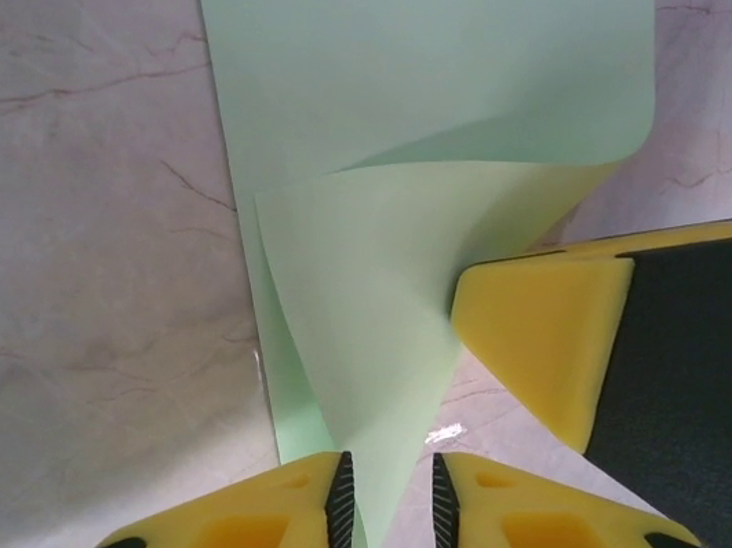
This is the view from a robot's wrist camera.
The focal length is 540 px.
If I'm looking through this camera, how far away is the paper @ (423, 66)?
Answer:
3.7 in, roughly.
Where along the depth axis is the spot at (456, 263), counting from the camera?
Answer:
Estimated at 4.6 in.
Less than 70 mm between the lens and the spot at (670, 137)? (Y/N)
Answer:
N
